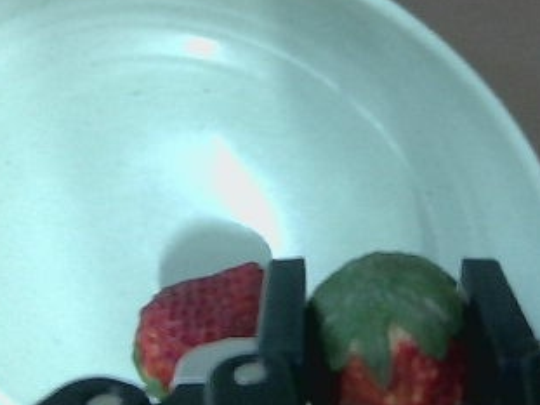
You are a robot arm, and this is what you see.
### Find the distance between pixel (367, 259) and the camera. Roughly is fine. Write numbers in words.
one hundred forty-three millimetres

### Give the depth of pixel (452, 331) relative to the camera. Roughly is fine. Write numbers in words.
one hundred thirty-two millimetres

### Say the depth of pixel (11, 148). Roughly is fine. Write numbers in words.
two hundred seven millimetres

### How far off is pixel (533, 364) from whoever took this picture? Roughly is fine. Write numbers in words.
one hundred fourteen millimetres

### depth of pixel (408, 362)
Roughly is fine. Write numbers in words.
one hundred twenty-eight millimetres

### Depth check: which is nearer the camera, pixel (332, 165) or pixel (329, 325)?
pixel (329, 325)

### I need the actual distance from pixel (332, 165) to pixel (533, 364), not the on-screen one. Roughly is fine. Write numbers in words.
eighty-six millimetres

